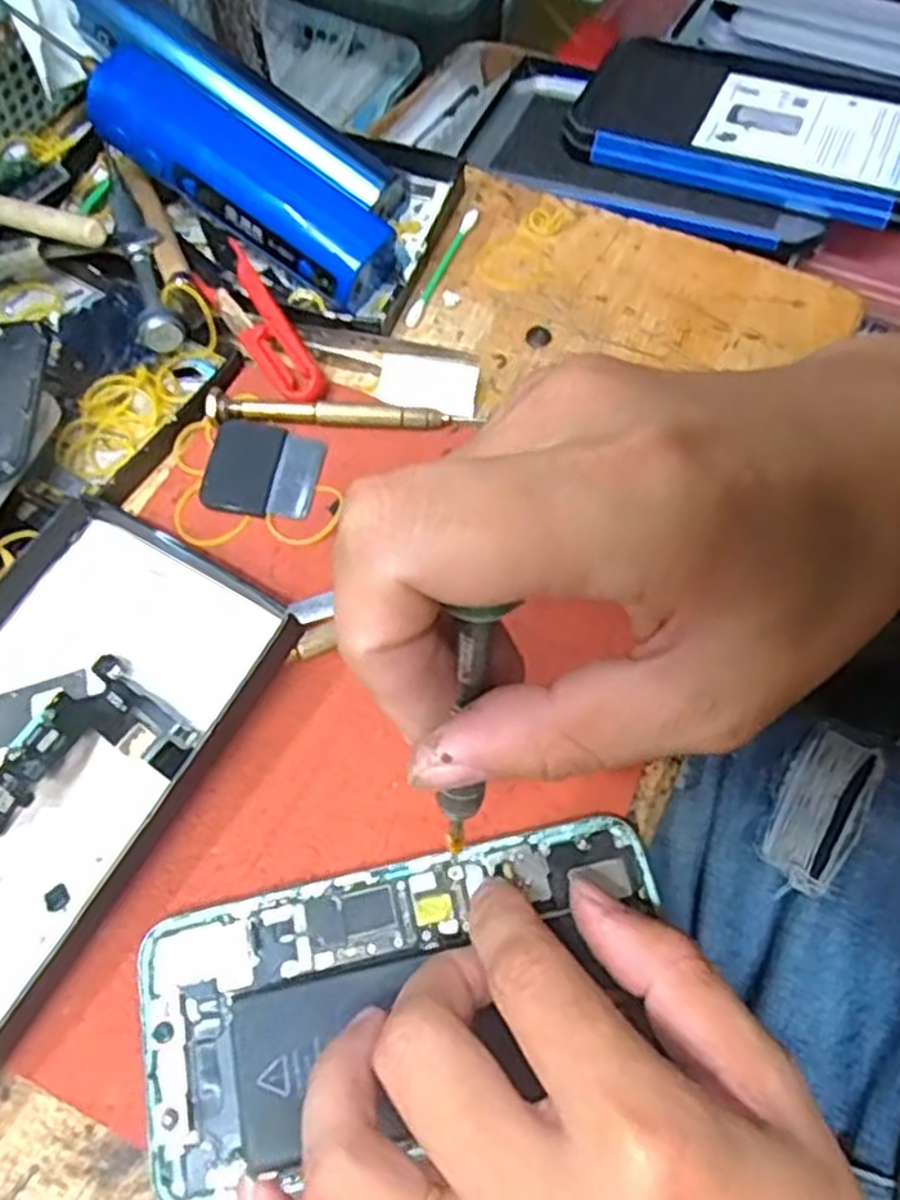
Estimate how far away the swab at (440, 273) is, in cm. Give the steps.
Opposite edges: (477, 208), (407, 327)
Real span across the line of sight ≈ 6.1 cm
Span in the image = sqrt((477 - 407)^2 + (327 - 208)^2) = 138 px
Focal length ≈ 860 px
Depth = focal length * real span / span in the image = 860 * 6.1 / 138 = 38.0 cm
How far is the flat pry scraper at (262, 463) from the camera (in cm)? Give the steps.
Opposite edges: (207, 461), (316, 489)
Real span across the line of sight ≈ 4.3 cm
Span in the image = sqrt((316 - 207)^2 + (489 - 461)^2) = 113 px
Depth = focal length * real span / span in the image = 860 * 4.3 / 113 = 32.7 cm
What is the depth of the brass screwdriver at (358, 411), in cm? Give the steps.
Opposite edges: (204, 405), (476, 425)
Real span across the line of sight ≈ 10.5 cm
Span in the image = sqrt((476 - 204)^2 + (425 - 405)^2) = 273 px
Depth = focal length * real span / span in the image = 860 * 10.5 / 273 = 33.1 cm
